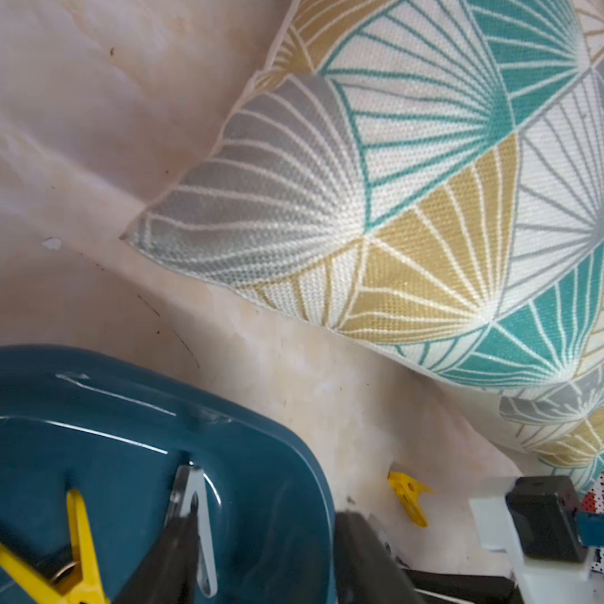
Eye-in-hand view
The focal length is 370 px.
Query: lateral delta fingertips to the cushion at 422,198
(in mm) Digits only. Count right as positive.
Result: 54
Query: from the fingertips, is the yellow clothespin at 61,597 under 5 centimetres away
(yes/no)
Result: No
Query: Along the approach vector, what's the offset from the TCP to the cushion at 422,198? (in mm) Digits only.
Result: 68
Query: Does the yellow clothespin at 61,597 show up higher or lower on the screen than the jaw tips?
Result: Lower
